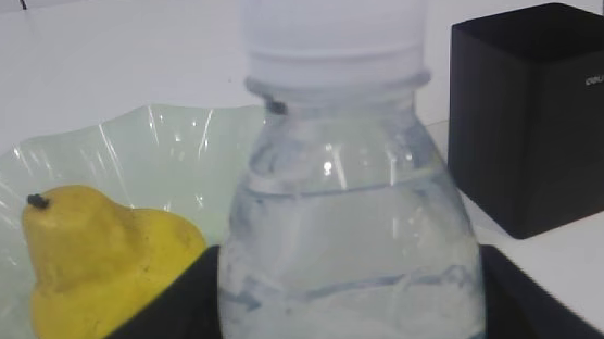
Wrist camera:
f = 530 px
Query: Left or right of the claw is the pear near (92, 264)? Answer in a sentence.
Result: Aligning the TCP with the pear near (92, 264) requires a shift to the left.
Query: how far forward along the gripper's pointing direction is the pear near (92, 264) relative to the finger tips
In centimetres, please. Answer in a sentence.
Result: Measured along the approach axis, the fingertips are short of the pear near (92, 264) by 6.9 cm.
